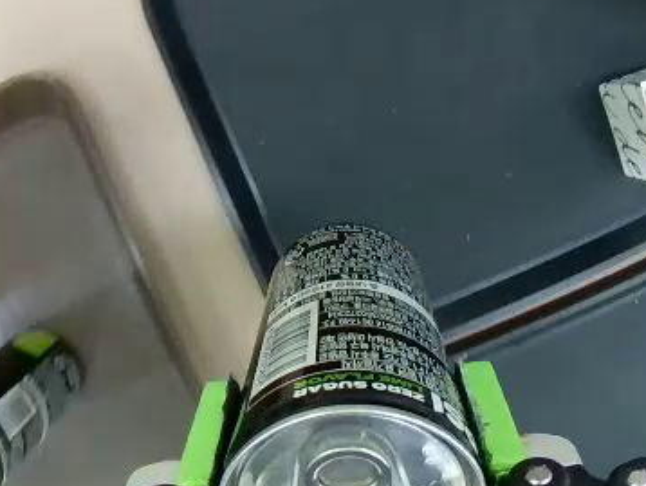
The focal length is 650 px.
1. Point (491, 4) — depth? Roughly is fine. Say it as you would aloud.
Thirteen inches.
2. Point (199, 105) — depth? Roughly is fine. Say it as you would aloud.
Thirteen inches.
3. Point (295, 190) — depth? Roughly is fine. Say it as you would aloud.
Thirteen inches.
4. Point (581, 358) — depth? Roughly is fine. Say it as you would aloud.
Fifteen inches.
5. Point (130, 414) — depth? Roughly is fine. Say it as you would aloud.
Fourteen inches.
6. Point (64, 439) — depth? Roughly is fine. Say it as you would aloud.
Fourteen inches.
